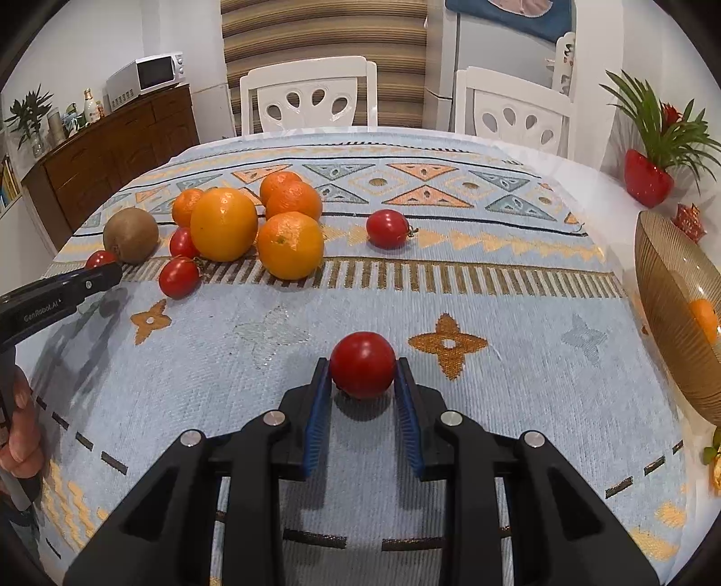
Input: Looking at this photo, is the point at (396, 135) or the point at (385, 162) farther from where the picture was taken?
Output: the point at (396, 135)
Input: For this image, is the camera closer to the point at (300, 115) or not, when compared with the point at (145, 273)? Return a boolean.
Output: false
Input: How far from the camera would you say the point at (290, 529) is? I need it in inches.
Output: 3.3 inches
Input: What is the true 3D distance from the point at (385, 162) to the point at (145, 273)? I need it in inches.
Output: 11.2 inches
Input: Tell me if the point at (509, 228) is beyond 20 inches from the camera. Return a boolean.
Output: false
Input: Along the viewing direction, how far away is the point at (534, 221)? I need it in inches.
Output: 9.0 inches
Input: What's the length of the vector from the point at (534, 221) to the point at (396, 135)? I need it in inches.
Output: 11.8 inches
